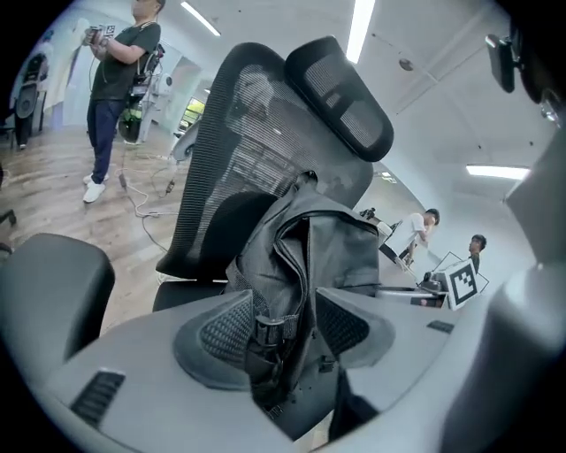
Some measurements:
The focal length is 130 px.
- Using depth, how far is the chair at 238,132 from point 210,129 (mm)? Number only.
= 48
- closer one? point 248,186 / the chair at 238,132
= chair at 238,132
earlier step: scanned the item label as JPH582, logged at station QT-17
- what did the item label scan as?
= JPH582
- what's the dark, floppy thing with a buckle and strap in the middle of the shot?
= it looks like a black bag or backpack.
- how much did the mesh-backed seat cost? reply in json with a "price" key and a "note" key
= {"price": null, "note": "can't tell the price from a photo"}
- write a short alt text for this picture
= a fisheye view from a gripper facing a black bag on a mesh office chair, with people in the room behind.
